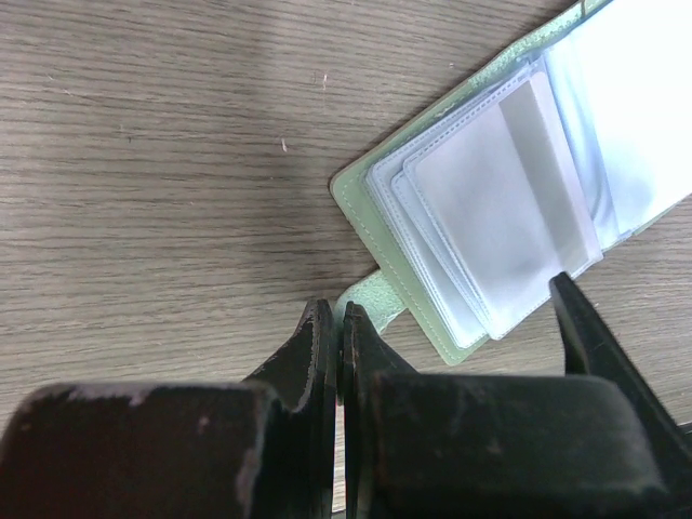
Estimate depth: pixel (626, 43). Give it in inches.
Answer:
Looks like 6 inches.
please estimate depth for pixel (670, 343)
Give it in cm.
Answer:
Close to 25 centimeters.
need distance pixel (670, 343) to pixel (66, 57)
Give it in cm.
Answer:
32 centimeters or so.
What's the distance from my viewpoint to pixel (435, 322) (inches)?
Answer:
The camera is 7 inches from pixel (435, 322).
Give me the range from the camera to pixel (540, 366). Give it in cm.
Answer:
22 centimeters or so.
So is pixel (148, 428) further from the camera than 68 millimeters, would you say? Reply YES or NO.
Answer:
NO
